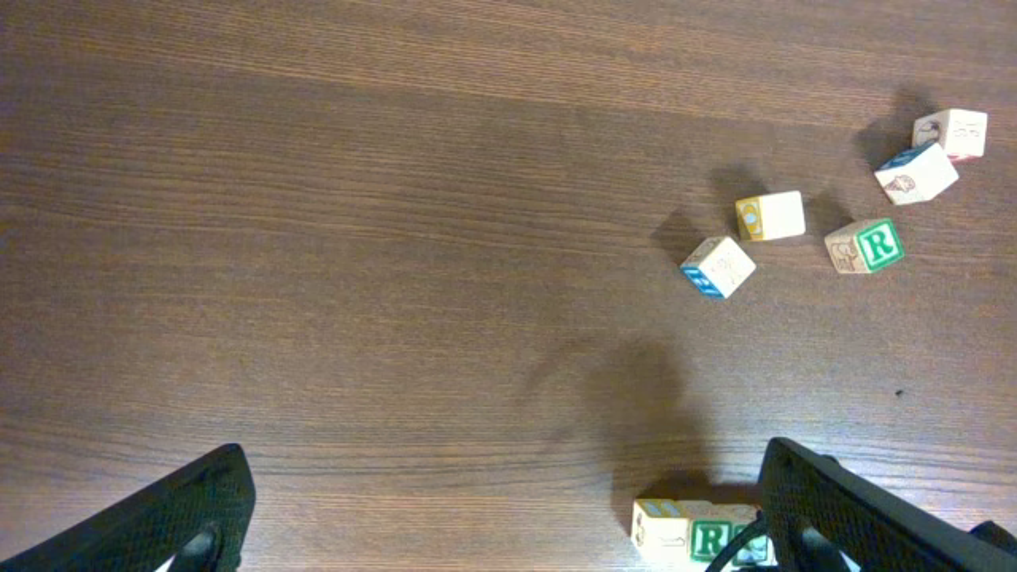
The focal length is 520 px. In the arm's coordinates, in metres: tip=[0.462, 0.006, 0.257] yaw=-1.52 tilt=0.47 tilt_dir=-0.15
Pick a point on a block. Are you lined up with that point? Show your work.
Block: at (916, 175)
Going straight down, the gripper lands at: (468, 338)
Offset right in the image ≈ 0.313 m
Offset up in the image ≈ 0.118 m
Image right, in the arm's axes = (cos(yaw), sin(yaw)) = (cos(-1.52), sin(-1.52)) = (0.051, -0.999)
Image up, in the arm's axes = (-sin(yaw), cos(yaw)) = (0.999, 0.051)
Move = offset right × image right + offset up × image up = 0.313 × (0.051, -0.999) + 0.118 × (0.999, 0.051) = (0.134, -0.307) m
Target = tip + move = (0.462, 0.006) + (0.134, -0.307) = (0.596, -0.301) m
Length of the move = √(0.134² + (-0.307)²) = 0.335 m
Lined up (within 0.02 m)? 0.335 ≥ 0.02, so no
